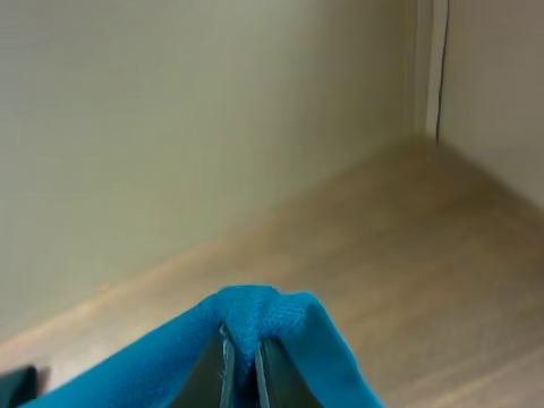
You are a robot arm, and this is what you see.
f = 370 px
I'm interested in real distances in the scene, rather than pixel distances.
Measured point to point, the spot at column 295, row 385 and the spot at column 330, row 179 are eighty-six centimetres apart.
The spot at column 508, row 390 lies at a distance from the spot at column 222, row 226 of about sixty centimetres.
From the viewpoint of this photo, the spot at column 282, row 190 is eighty-eight centimetres away.
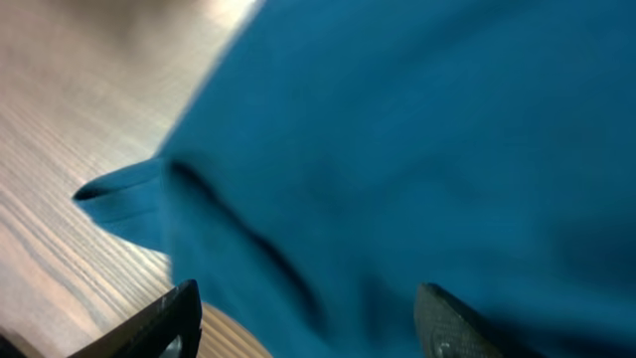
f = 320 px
Measured point to point, the spot at column 583, row 162 and the spot at column 553, row 332 are nine centimetres apart.
The spot at column 127, row 166 lies at a distance from the spot at column 586, row 181 of about twenty-six centimetres.
From the viewpoint of this photo, the spot at column 586, row 181 is fourteen centimetres away.
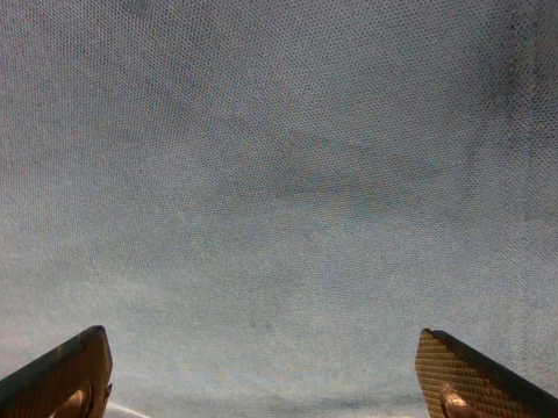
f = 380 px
Measured point to point, the spot at column 417, row 41 and the spot at column 190, row 228 are eleven centimetres apart.
The spot at column 477, row 224 lies at a distance from the spot at column 260, row 81 of about ten centimetres.
From the viewpoint of this photo, the spot at column 190, row 228 is sixteen centimetres away.
